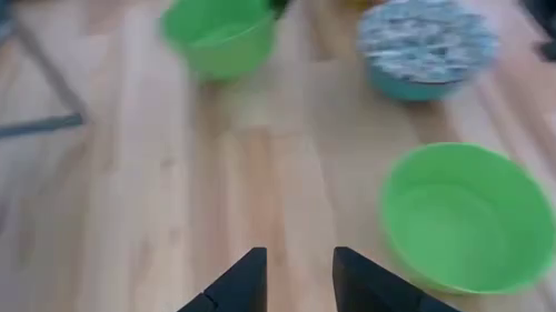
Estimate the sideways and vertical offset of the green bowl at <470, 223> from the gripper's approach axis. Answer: Move the gripper 6.0 inches to the right and 2.3 inches down.
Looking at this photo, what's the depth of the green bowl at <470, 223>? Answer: Looks like 11.4 inches.
